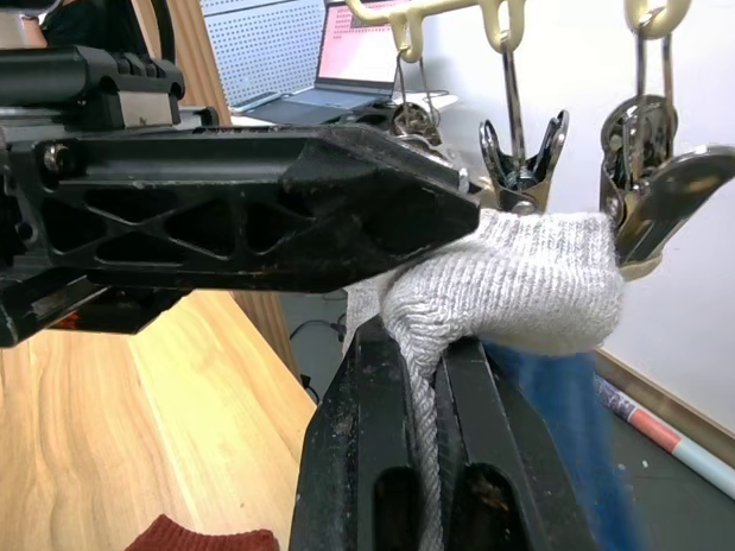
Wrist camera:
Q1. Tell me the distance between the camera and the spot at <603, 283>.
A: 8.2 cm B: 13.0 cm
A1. A

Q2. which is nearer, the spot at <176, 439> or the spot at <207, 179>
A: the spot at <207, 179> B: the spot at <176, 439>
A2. A

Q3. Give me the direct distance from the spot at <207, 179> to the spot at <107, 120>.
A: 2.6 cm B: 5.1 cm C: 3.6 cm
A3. C

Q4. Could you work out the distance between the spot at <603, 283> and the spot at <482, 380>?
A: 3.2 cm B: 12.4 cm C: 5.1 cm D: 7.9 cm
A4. A

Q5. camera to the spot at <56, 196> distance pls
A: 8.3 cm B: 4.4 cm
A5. A

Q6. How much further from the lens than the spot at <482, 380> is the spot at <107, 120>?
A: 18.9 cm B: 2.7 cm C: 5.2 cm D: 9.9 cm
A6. B

